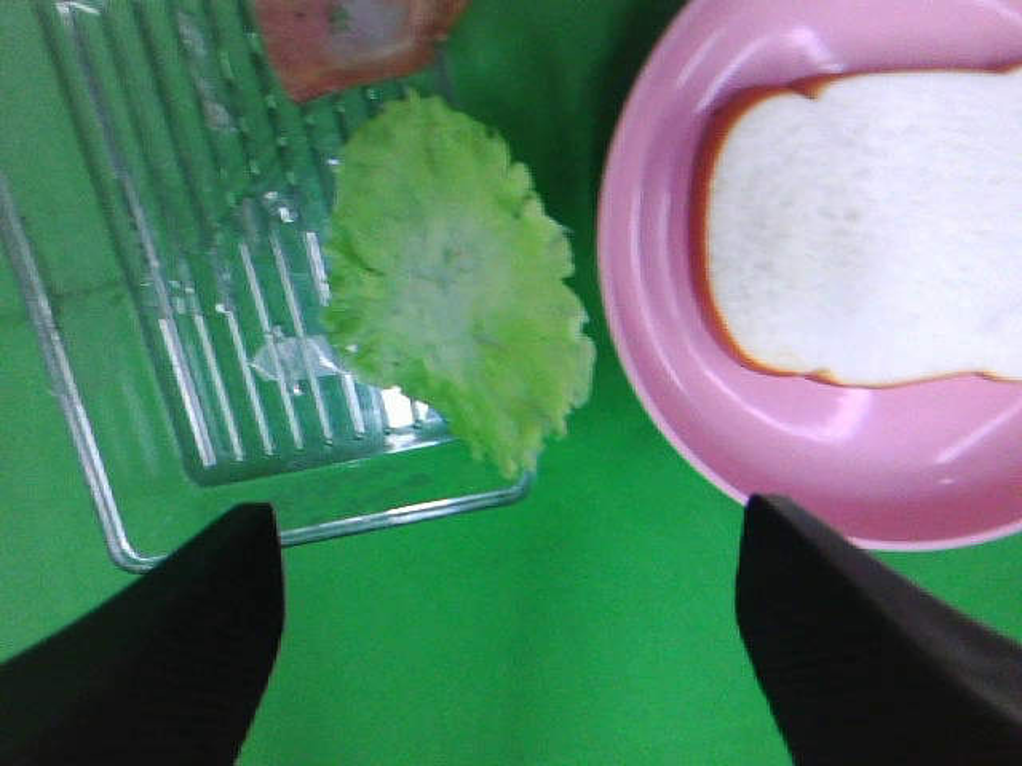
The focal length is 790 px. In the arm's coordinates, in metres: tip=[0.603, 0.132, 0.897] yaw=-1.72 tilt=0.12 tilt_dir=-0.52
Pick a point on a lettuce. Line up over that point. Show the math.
Lettuce: at (452, 310)
Where the gripper would land: (484, 359)
Gap right in the picture ≈ -0.009 m
Gap up in the picture ≈ 0.012 m
Picture right, in the arm's axes = (cos(yaw), sin(yaw)) = (cos(-1.72), sin(-1.72)) = (-0.149, -0.989)
Picture up, in the arm's axes = (-sin(yaw), cos(yaw)) = (0.989, -0.149)
Move = gap right × picture right + gap up × picture up = -0.009 × (-0.149, -0.989) + 0.012 × (0.989, -0.149) = (0.013, 0.007) m
New position = tip + move = (0.603, 0.132) + (0.013, 0.007) = (0.616, 0.139) m
Distance to move = √(0.013² + 0.007²) = 0.015 m
Lined up already (within 0.02 m)? 0.015 < 0.02, so yes
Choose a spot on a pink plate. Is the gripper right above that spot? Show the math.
Pink plate: at (911, 466)
Where the gripper would land: (484, 359)
Gap right in the picture ≈ 0.157 m
Gap up in the picture ≈ -0.048 m
Picture right, in the arm's axes = (cos(yaw), sin(yaw)) = (cos(-1.72), sin(-1.72)) = (-0.149, -0.989)
Picture up, in the arm's axes = (-sin(yaw), cos(yaw)) = (0.989, -0.149)
Move = gap right × picture right + gap up × picture up = 0.157 × (-0.149, -0.989) + (-0.048) × (0.989, -0.149) = (-0.071, -0.148) m
New position = tip + move = (0.603, 0.132) + (-0.071, -0.148) = (0.532, -0.016) m
Distance to move = √((-0.071)² + (-0.148)²) = 0.164 m
Lined up (within 0.02 m)? 0.164 ≥ 0.02, so no
